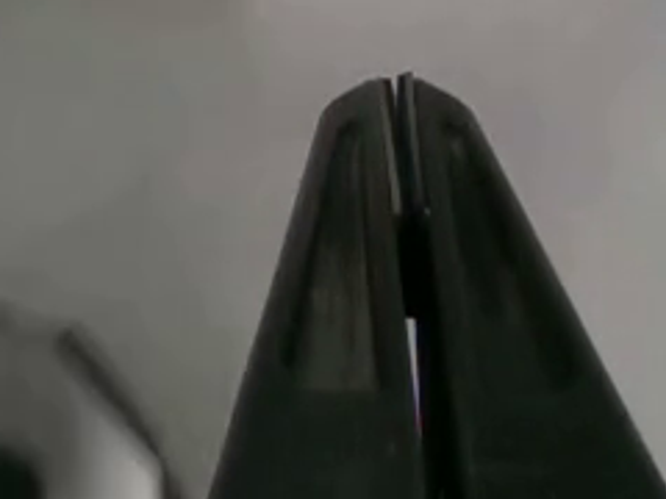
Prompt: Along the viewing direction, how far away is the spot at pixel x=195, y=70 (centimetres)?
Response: 87.8

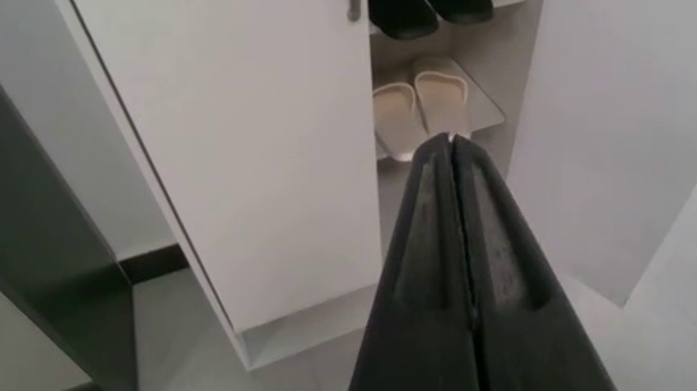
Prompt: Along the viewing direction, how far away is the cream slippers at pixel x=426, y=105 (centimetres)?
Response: 80.6

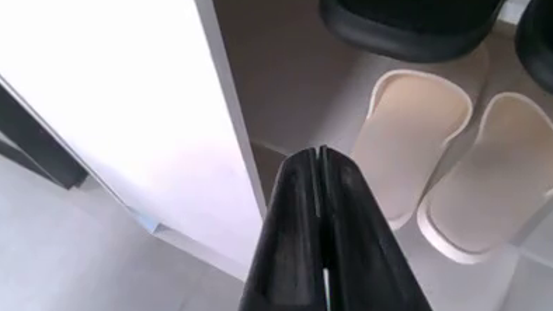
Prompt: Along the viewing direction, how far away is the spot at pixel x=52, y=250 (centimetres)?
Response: 84.1

